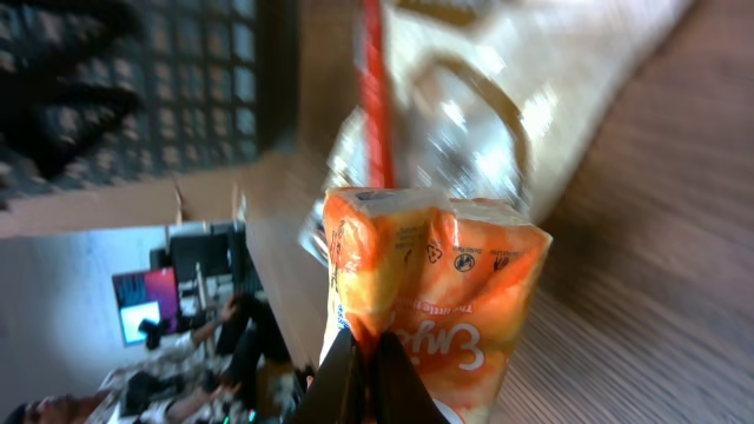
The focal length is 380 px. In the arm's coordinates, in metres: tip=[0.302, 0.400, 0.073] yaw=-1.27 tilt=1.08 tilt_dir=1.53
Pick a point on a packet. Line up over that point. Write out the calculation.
Packet: pixel (438, 257)
Spot straight below the gripper: (568, 298)
Gap right in the picture ≈ 0.010 m (measured in the arm's xy plane; from this camera angle, the point appears left of the landing spot)
Gap up in the picture ≈ 0.025 m
Picture right, in the arm's axes = (cos(yaw), sin(yaw)) = (cos(-1.27), sin(-1.27)) = (0.296, -0.955)
Picture up, in the arm's axes = (-sin(yaw), cos(yaw)) = (0.955, 0.296)
Move = gap right · picture right + gap up · picture up = 0.010 · (0.296, -0.955) + 0.025 · (0.955, 0.296) = (0.027, -0.002) m
Target = tip + move = (0.302, 0.400) + (0.027, -0.002) = (0.329, 0.398) m
Distance to move = √(0.027² + (-0.002)²) = 0.027 m
Lined up to begin with (within 0.02 m)? 0.027 ≥ 0.02, so no
